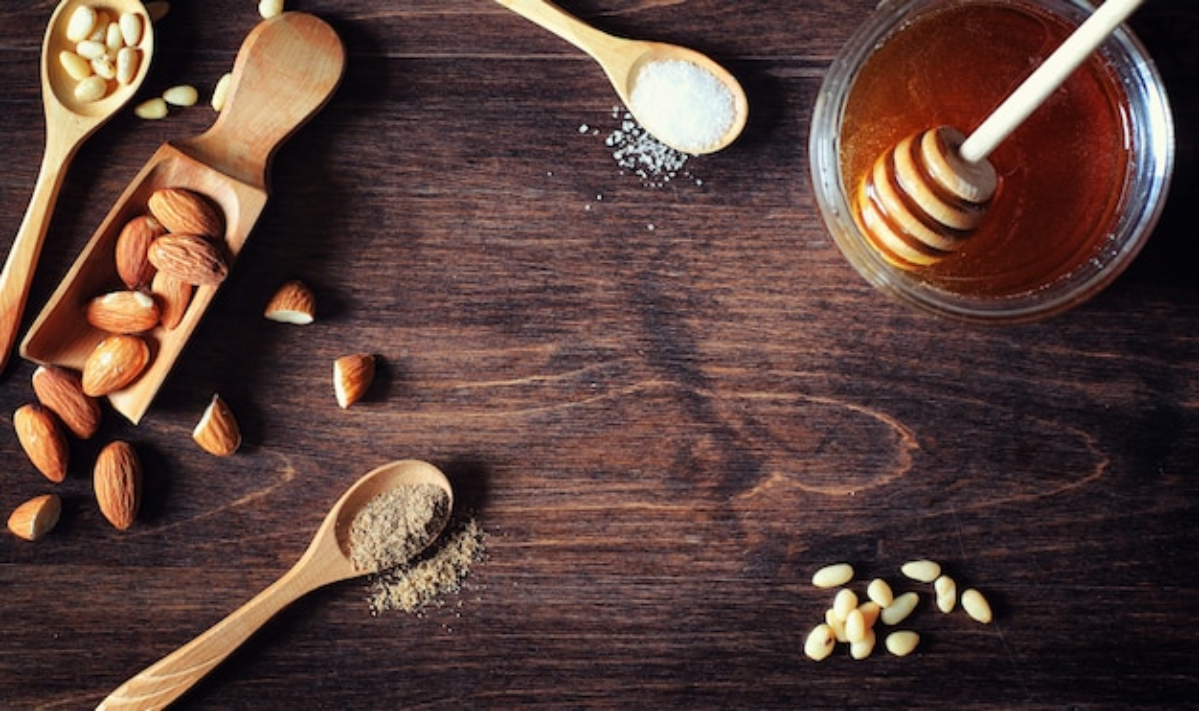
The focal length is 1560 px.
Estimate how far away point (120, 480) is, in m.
0.463
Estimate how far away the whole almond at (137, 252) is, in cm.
45.5
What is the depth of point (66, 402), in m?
0.460
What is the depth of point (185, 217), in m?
0.452
